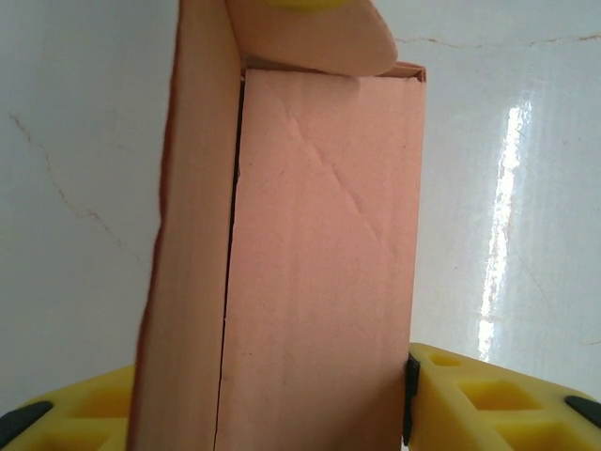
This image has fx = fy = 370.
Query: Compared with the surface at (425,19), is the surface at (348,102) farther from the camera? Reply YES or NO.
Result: NO
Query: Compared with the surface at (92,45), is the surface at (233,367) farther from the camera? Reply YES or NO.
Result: NO
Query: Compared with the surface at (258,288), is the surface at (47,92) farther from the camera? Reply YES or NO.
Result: YES
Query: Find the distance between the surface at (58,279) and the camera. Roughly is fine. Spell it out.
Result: Eighteen centimetres
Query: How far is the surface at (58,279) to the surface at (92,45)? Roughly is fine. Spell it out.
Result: Twelve centimetres
